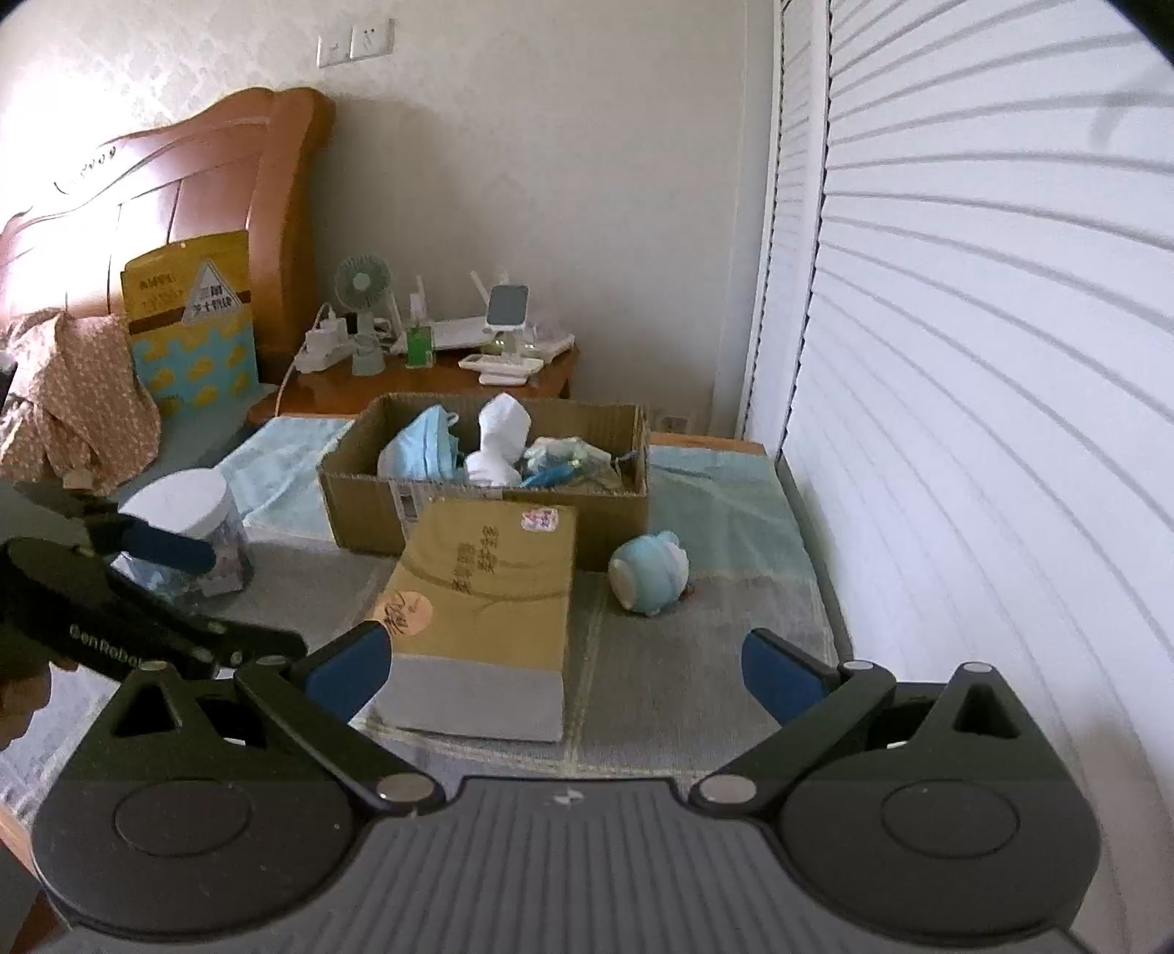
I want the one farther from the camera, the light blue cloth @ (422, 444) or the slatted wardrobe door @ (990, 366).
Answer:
light blue cloth
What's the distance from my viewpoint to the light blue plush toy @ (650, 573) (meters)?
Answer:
0.315
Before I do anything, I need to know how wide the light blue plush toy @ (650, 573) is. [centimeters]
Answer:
5.0
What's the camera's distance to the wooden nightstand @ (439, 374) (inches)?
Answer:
34.4
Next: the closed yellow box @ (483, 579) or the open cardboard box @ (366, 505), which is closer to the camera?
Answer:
closed yellow box
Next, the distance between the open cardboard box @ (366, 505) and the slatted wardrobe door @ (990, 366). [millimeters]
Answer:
372
